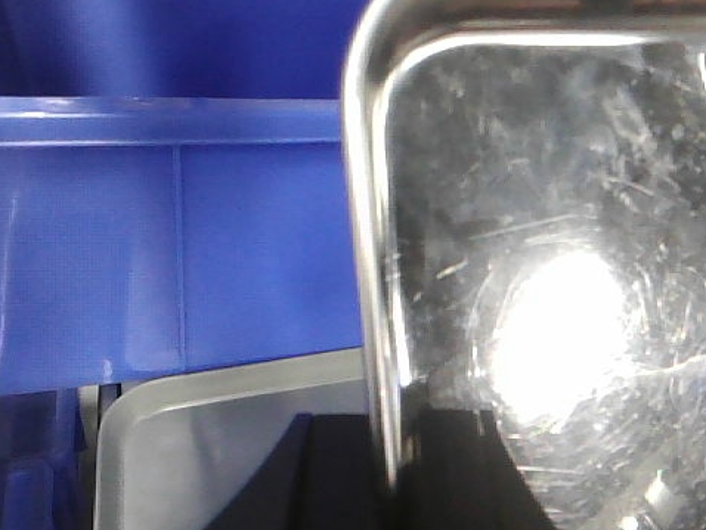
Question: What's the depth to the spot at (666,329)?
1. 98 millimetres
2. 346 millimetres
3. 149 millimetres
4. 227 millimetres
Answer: 3. 149 millimetres

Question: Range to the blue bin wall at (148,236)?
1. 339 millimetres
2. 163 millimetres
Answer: 1. 339 millimetres

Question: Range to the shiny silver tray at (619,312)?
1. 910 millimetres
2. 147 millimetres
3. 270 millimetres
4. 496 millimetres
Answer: 2. 147 millimetres

